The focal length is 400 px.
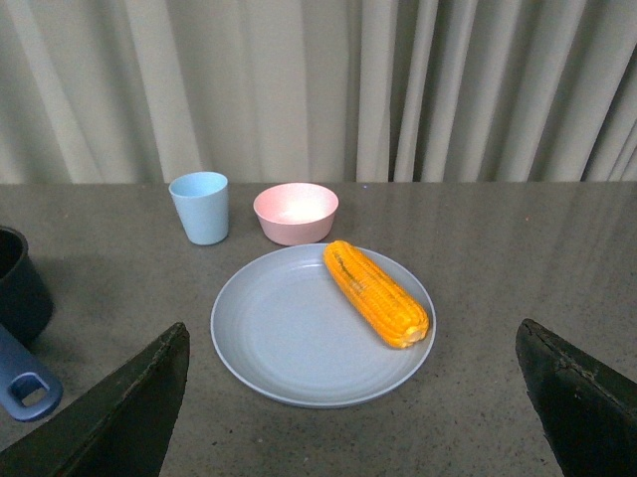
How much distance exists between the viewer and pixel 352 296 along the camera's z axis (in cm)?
41.9

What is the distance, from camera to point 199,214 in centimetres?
51.9

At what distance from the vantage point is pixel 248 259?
1.730ft

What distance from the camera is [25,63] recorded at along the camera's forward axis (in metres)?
0.62

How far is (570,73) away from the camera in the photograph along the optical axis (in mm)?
631

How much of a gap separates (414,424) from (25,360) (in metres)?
0.30

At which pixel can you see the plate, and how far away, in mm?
(299,343), 397 mm

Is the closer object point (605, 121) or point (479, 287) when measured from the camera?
point (479, 287)

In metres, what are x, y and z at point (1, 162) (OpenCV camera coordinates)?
(-0.579, -0.148, 0.717)

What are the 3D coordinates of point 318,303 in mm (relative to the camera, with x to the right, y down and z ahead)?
(-1, 68, 445)

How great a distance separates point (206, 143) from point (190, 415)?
0.49 m

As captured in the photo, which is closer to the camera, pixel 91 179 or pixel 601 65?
pixel 601 65

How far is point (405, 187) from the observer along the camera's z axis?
2.347ft

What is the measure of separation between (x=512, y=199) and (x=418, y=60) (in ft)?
0.93

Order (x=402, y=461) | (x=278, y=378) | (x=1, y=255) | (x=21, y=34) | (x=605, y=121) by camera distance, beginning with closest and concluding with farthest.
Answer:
(x=402, y=461) → (x=278, y=378) → (x=1, y=255) → (x=21, y=34) → (x=605, y=121)

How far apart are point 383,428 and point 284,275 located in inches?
8.41

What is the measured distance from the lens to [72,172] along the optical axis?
725 millimetres

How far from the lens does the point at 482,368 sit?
1.234 ft
